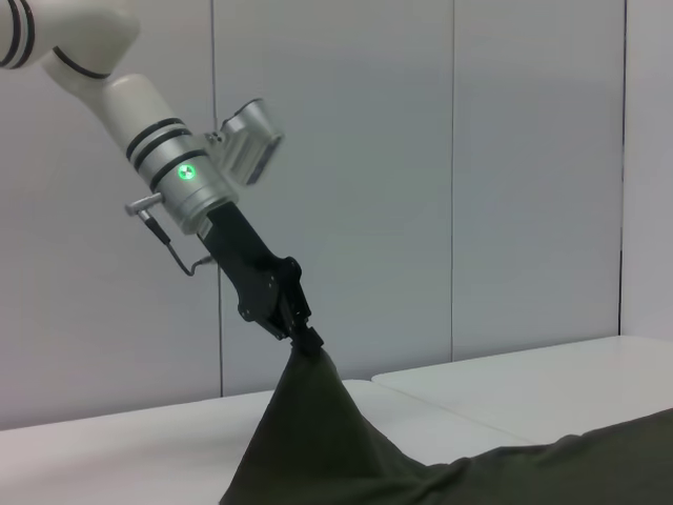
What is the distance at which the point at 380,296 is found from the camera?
99.9 centimetres

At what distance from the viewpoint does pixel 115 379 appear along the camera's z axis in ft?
2.664

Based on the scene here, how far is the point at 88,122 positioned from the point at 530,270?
2.533 ft

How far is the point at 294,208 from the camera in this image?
917mm

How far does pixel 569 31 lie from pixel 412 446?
2.779 feet

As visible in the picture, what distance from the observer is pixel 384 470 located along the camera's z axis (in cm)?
55.6

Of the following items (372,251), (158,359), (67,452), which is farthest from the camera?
(372,251)

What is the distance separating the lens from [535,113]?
3.709 ft

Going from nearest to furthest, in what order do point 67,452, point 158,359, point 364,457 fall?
1. point 364,457
2. point 67,452
3. point 158,359

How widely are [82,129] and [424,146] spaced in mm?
508

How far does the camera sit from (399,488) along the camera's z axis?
1.709ft

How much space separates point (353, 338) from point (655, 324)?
61.7cm

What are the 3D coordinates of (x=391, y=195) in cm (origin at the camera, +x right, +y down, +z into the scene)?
(7.7, -9.2, 99.6)

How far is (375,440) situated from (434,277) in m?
0.510

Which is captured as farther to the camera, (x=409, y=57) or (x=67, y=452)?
(x=409, y=57)

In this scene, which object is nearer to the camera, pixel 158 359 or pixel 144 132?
pixel 144 132

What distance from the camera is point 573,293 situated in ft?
3.975

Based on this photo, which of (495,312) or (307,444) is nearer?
(307,444)

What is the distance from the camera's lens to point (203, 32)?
83.6 centimetres

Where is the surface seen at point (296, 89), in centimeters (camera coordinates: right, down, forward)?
(-6.6, -23.2, 90.4)

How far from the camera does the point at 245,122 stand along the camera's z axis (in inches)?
23.92

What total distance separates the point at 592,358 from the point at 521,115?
431mm

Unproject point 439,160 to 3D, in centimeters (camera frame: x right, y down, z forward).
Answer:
(15.6, -15.2, 103.6)
